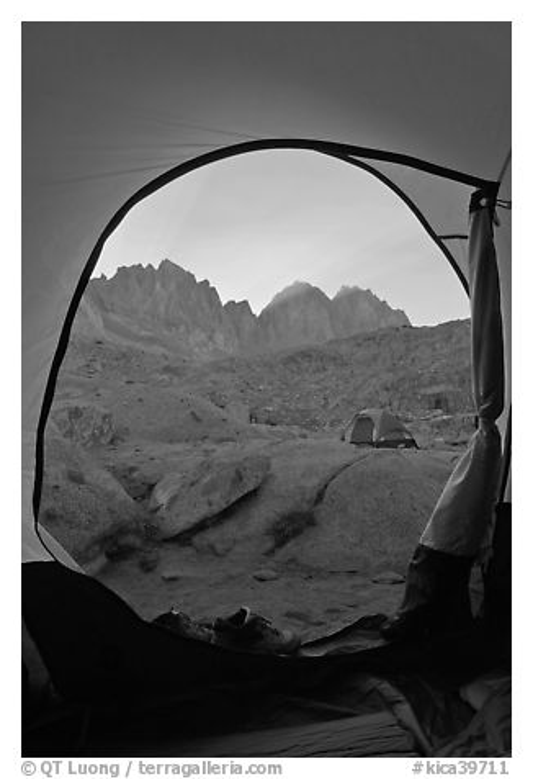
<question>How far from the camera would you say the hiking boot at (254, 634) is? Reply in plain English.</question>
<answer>The distance between the lens and the hiking boot at (254, 634) is 3.06 metres.</answer>
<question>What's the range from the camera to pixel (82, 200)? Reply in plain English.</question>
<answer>From the viewpoint of this photo, pixel (82, 200) is 2.93 metres away.</answer>
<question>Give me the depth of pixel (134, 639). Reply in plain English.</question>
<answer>Relative to the camera, pixel (134, 639) sits at a depth of 2.85 metres.</answer>
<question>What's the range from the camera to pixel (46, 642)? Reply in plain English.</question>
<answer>Pixel (46, 642) sits 2.72 metres from the camera.</answer>
